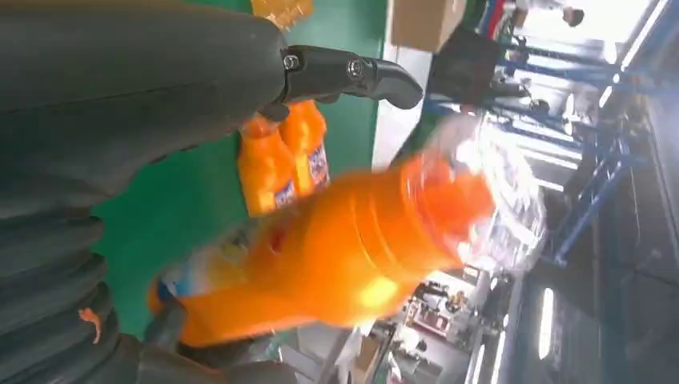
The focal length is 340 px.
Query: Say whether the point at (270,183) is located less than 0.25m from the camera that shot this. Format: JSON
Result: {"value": false}
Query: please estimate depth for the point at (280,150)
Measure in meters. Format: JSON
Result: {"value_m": 0.441}
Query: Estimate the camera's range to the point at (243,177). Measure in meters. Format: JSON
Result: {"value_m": 0.451}
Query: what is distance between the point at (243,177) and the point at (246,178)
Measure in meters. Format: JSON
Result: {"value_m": 0.005}
